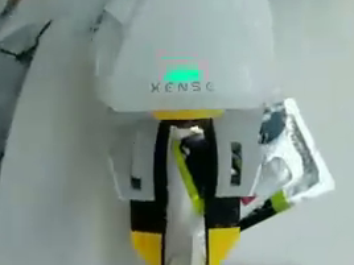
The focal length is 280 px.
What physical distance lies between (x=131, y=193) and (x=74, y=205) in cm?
15.2

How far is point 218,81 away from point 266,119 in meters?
0.25

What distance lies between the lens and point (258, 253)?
0.866ft

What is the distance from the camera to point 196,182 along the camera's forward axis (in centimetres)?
29.0

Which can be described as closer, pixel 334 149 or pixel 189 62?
pixel 189 62

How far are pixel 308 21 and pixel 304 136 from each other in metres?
0.20

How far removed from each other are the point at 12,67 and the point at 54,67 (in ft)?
0.21

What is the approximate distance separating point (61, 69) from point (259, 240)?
32.3cm

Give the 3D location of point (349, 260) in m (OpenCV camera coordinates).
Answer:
(0.202, 0.145, 0.257)

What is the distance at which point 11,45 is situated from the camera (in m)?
0.36

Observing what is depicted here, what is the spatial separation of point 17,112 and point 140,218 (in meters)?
0.26

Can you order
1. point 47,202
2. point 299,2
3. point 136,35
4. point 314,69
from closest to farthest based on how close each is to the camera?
point 136,35, point 47,202, point 314,69, point 299,2

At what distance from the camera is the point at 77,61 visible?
0.35 metres

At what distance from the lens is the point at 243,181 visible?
0.16 metres

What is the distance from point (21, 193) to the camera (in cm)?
28.8

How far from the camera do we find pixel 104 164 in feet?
0.99

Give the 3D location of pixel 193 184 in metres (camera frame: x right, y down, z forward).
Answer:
(0.017, 0.055, 0.290)

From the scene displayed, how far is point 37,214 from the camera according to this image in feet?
0.92

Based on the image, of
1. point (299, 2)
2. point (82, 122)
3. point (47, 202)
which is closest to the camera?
point (47, 202)

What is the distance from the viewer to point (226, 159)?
0.16m

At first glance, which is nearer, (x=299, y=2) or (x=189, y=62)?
(x=189, y=62)

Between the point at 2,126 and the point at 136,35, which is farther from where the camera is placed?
the point at 2,126

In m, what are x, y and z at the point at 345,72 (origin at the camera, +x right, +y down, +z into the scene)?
(0.242, -0.094, 0.350)
